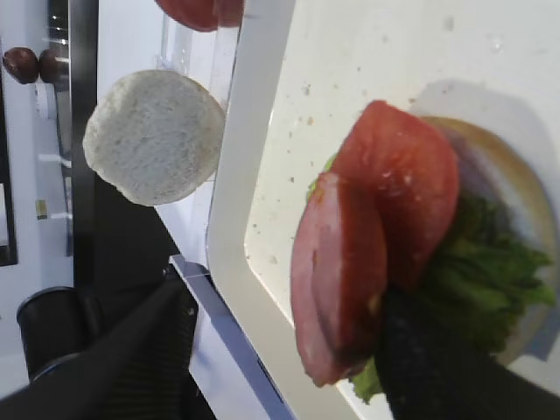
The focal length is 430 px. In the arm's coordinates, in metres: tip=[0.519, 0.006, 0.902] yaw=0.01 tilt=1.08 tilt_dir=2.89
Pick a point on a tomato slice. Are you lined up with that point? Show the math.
Tomato slice: pixel (411, 175)
Going straight down, the gripper lands at: (307, 309)
Gap right in the picture: about 0.007 m
Gap up in the picture: about 0.038 m
Picture right, in the arm's axes = (cos(yaw), sin(yaw)) = (cos(0.01), sin(0.01)) = (1.000, 0.010)
Picture up, in the arm's axes = (-sin(yaw), cos(yaw)) = (-0.010, 1.000)
Move = gap right * picture right + gap up * picture up = 0.007 * (1.000, 0.010) + 0.038 * (-0.010, 1.000) = (0.007, 0.038) m
New position = tip + move = (0.519, 0.006) + (0.007, 0.038) = (0.526, 0.044) m
Length of the move = sqrt(0.007^2 + 0.038^2) = 0.039 m
Lined up (within 0.02 m)? 0.039 >= 0.02, so no
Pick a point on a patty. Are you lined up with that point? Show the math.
Patty: pixel (337, 272)
Going straight down, the gripper lands at: (307, 309)
Gap right in the picture: about 0.014 m
Gap up in the picture: about 0.015 m
Picture right, in the arm's axes = (cos(yaw), sin(yaw)) = (cos(0.01), sin(0.01)) = (1.000, 0.010)
Picture up, in the arm's axes = (-sin(yaw), cos(yaw)) = (-0.010, 1.000)
Move = gap right * picture right + gap up * picture up = 0.014 * (1.000, 0.010) + 0.015 * (-0.010, 1.000) = (0.014, 0.015) m
New position = tip + move = (0.519, 0.006) + (0.014, 0.015) = (0.533, 0.021) m
Length of the move = sqrt(0.014^2 + 0.015^2) = 0.021 m
Lined up (within 0.02 m)? 0.021 >= 0.02, so no
